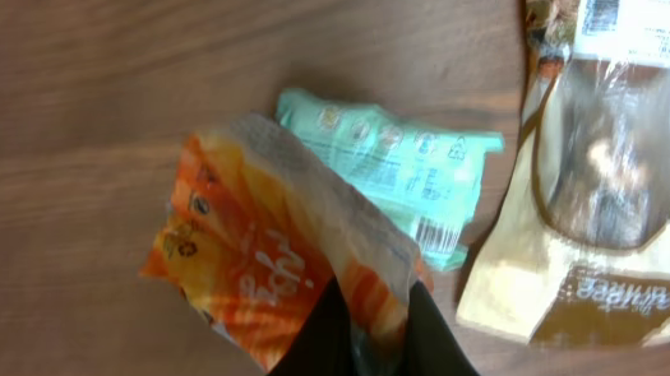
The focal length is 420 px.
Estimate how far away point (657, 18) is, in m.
0.193
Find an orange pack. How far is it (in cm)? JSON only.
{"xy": [272, 228], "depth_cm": 9.8}
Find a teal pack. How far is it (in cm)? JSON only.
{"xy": [411, 162], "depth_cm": 21.2}
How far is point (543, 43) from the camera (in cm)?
20.9
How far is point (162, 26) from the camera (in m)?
0.226
